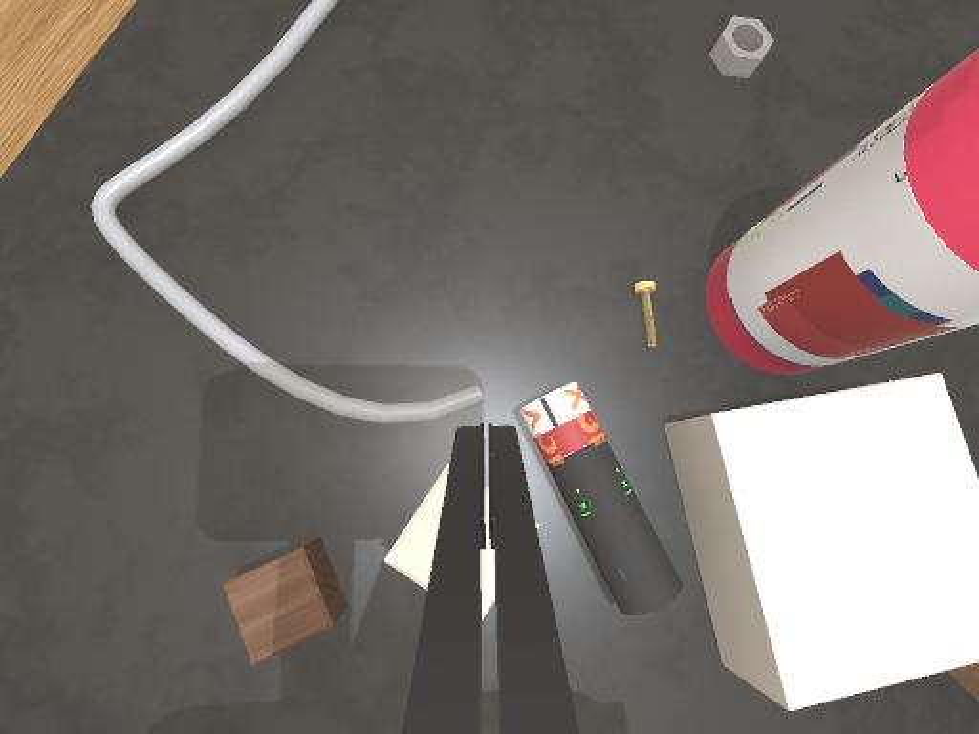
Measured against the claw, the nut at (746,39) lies right.
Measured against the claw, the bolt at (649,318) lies right.
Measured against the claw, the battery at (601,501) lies right.
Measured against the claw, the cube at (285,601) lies left.
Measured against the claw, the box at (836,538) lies right.
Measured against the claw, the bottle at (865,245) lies right.
